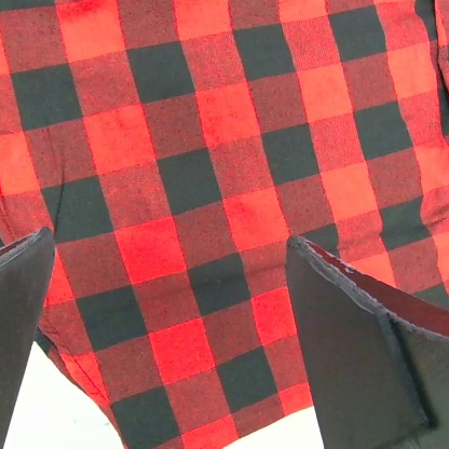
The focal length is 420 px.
Only counting the approach direction, the plaid shirt at (182, 100) is forward of the fingertip plane by 16.1 cm.
Relative to the jaws, the side-to-side position of the plaid shirt at (182, 100) is 0.2 cm to the right.
